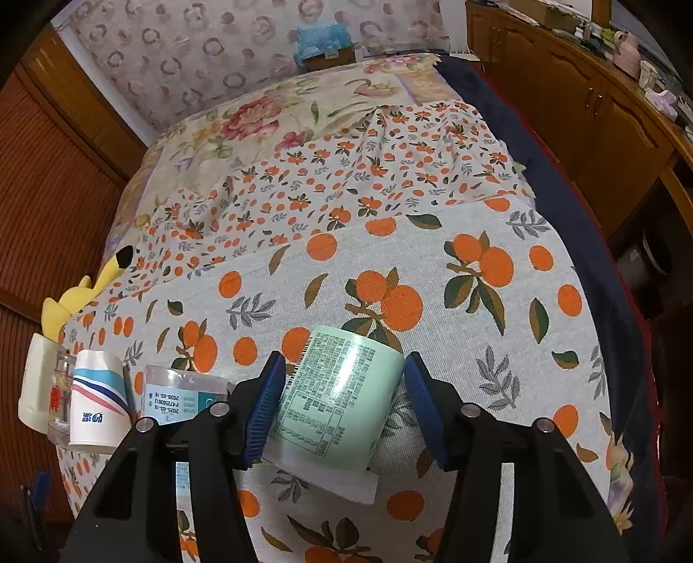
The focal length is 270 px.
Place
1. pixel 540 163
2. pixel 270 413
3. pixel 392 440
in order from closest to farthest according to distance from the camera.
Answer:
1. pixel 270 413
2. pixel 392 440
3. pixel 540 163

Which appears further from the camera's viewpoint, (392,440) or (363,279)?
(363,279)

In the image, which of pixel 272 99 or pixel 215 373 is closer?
pixel 215 373

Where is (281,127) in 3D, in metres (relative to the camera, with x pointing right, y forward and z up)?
(-0.197, 0.704, 0.511)

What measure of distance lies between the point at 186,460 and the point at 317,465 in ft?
0.152

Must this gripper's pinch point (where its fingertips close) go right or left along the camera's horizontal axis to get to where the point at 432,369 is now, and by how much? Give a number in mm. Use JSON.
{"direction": "right", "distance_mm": 47}

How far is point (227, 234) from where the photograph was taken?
56.1 centimetres

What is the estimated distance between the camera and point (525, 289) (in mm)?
138

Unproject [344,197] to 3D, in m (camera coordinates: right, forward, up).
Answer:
(0.000, 0.507, 0.186)

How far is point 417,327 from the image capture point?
14.6 cm

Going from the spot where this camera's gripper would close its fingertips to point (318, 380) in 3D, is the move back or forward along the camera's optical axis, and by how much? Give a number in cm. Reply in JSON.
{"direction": "back", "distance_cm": 3.2}

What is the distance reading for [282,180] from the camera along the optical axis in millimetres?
596

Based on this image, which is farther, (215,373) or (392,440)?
(215,373)

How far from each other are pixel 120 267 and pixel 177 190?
295 mm

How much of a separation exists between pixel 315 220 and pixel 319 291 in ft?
1.234

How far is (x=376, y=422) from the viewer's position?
0.315 feet

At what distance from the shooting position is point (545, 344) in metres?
0.124

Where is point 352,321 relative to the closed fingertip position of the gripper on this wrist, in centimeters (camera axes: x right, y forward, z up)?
(0.3, 2.6, 1.9)

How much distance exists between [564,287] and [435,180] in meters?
0.409

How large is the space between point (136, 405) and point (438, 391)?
0.242m

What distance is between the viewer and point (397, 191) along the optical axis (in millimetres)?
487

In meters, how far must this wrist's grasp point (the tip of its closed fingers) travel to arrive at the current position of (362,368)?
0.032

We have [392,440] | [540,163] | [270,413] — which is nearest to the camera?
[270,413]

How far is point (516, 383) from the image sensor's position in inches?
4.78

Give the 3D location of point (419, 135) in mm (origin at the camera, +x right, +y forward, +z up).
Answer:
(184, 563, 386)

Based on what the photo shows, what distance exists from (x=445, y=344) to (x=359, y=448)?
0.077 metres

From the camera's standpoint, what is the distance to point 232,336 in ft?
0.554
